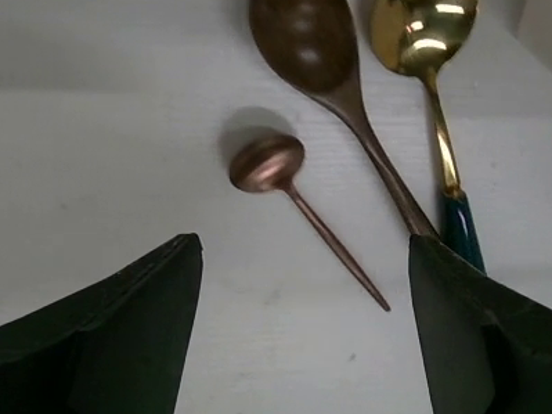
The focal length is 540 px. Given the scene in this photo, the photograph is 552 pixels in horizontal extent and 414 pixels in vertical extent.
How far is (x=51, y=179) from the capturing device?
0.644ft

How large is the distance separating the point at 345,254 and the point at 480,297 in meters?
0.147

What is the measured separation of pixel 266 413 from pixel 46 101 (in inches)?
7.67

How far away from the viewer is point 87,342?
0.275 feet

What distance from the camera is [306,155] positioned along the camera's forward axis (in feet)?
0.690

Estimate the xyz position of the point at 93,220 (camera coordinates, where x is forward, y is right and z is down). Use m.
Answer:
(0.209, -0.068, 0.005)

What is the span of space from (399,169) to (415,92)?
0.034m

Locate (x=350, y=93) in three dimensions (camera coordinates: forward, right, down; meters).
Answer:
(0.188, 0.026, -0.040)

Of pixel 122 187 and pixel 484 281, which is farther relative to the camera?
pixel 122 187

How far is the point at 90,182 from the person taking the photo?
0.200 metres

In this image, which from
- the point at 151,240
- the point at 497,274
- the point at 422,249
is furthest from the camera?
the point at 497,274

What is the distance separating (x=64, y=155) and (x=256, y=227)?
7.7 centimetres

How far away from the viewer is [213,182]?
0.209 metres

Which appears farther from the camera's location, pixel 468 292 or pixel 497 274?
pixel 497 274

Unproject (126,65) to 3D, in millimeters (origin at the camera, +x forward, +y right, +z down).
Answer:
(179, -48, -46)

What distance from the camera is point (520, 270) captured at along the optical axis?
27.1 centimetres

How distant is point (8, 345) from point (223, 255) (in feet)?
0.492

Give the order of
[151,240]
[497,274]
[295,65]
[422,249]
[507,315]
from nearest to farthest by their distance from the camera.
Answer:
[507,315]
[422,249]
[295,65]
[151,240]
[497,274]

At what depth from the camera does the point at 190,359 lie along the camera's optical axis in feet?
0.849

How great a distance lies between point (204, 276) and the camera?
23.3 centimetres

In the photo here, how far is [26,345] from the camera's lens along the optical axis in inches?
3.14

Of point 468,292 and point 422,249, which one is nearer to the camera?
point 468,292
